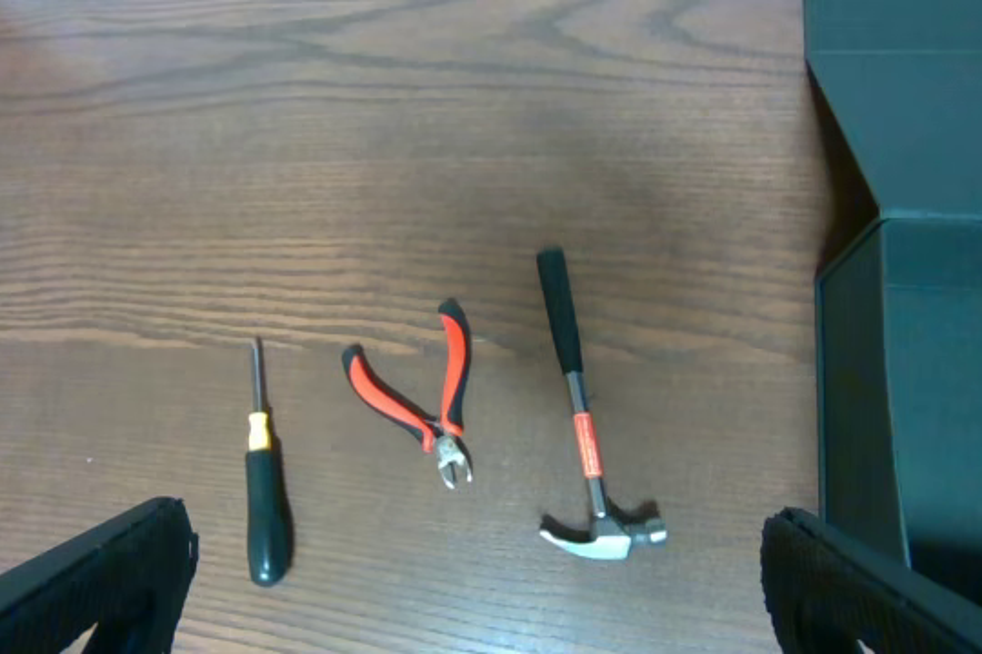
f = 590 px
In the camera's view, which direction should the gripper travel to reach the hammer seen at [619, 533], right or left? Right
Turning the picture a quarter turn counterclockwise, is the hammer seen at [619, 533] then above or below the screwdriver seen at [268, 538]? Above
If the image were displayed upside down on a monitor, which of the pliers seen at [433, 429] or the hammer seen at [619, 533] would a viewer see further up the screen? The hammer
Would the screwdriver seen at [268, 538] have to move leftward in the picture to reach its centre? No
